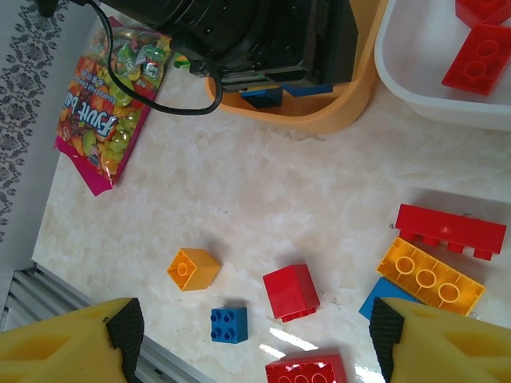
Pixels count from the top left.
which way from the blue brick seen at (229, 326) are the jaws in the image, right or left?
Right
Taking the blue brick seen at (229, 326) as the fixed target, in which direction, right or left, must the yellow-orange studded plastic brick seen at (425, 277) travel within the frame?
Left
Which way in the image should the gripper move, vertically, to close in on the blue brick seen at (229, 326)? Reply with up or down.
Down
